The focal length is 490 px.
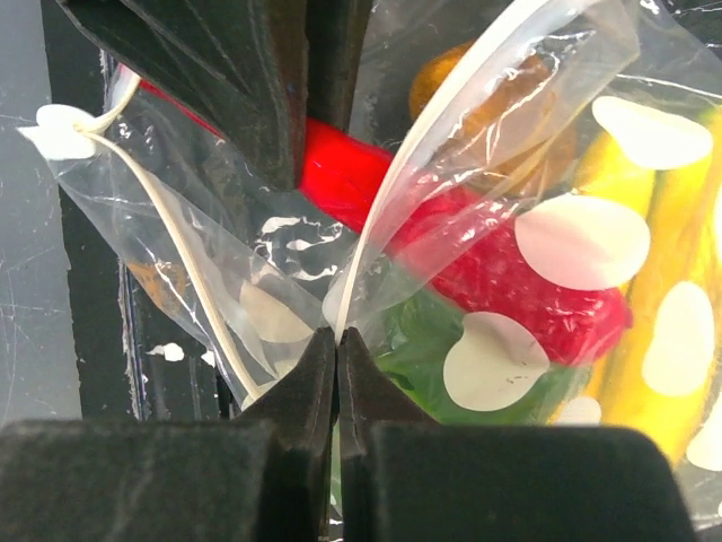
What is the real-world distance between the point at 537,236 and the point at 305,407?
0.231 ft

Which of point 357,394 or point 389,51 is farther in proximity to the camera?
point 389,51

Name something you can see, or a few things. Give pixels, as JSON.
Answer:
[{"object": "yellow banana", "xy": [674, 242]}]

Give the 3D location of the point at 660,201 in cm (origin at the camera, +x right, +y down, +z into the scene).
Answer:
(7.1, -1.7, 11.8)

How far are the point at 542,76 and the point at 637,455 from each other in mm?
106

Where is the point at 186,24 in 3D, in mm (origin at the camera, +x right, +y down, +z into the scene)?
(-42, -59, 115)

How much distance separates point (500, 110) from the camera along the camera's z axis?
0.119 meters

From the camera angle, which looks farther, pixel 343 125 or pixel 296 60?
pixel 343 125

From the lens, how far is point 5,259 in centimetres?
37.2

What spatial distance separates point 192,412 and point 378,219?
0.821 feet

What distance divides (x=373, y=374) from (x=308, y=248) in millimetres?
190

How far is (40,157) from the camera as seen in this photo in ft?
1.174

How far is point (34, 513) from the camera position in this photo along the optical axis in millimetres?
30

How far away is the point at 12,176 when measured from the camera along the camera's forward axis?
367mm

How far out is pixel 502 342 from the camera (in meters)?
0.125

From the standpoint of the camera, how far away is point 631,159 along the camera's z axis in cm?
11.8

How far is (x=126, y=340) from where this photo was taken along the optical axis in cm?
33.3

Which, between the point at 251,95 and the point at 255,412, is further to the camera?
the point at 251,95
